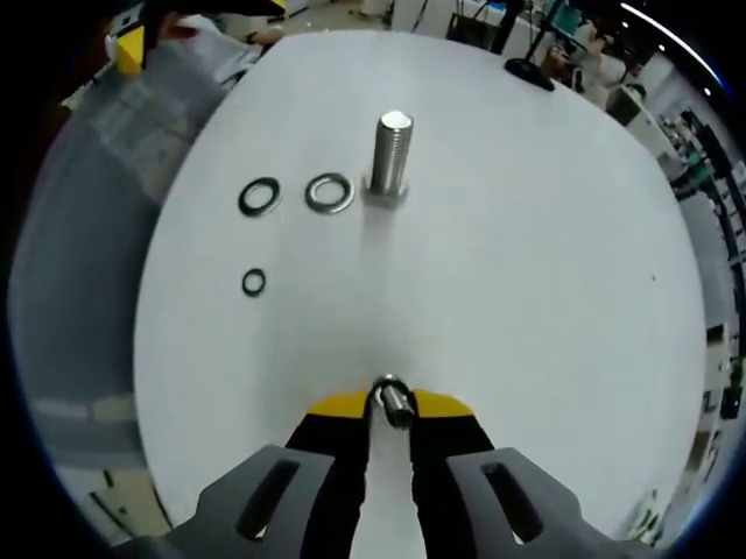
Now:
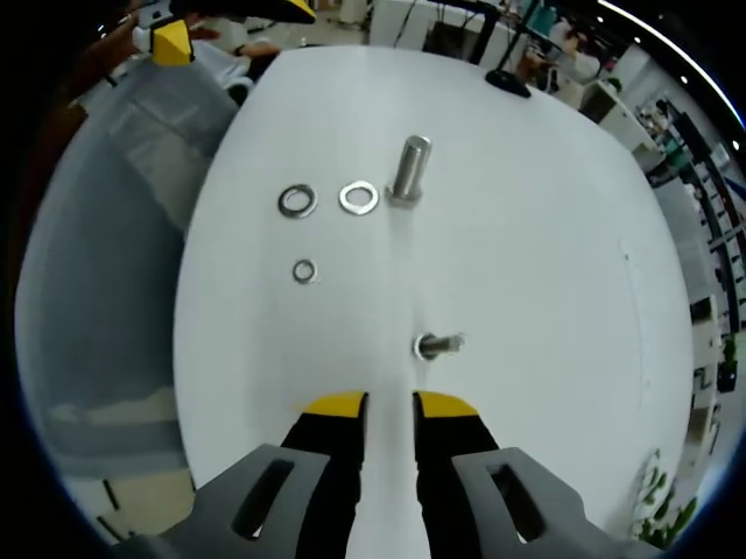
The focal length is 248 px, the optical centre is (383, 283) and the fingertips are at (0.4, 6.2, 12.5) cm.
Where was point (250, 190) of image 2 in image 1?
[216, 184]
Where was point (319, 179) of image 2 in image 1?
[289, 173]
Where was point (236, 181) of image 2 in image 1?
[205, 174]
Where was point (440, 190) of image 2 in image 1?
[431, 185]
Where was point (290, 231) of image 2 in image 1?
[249, 229]
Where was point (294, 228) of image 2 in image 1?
[253, 227]
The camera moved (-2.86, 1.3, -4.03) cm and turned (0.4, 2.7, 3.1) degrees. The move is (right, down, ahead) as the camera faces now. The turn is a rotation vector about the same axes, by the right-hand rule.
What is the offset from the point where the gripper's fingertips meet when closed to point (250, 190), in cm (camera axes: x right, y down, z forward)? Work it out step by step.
Match in image 1: (216, 184)
Lens distortion: too large to triangulate
Depth ≈ 20.0 cm
Right of the camera ≈ -12.8 cm
Down from the camera ≈ -9.0 cm
Offset = (right, down, depth) - fingertips = (-12.8, -9.0, 20.0) - (0.4, 6.2, 12.5) = (-13.2, -15.2, 7.5) cm
Between the fingers? no
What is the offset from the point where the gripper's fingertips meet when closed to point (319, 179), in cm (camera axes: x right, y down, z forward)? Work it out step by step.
Match in image 1: (289, 173)
Lens distortion: too large to triangulate
Depth ≈ 21.0 cm
Right of the camera ≈ -5.9 cm
Down from the camera ≈ -9.7 cm
Offset = (right, down, depth) - fingertips = (-5.9, -9.7, 21.0) - (0.4, 6.2, 12.5) = (-6.3, -15.9, 8.5) cm
Between the fingers? no
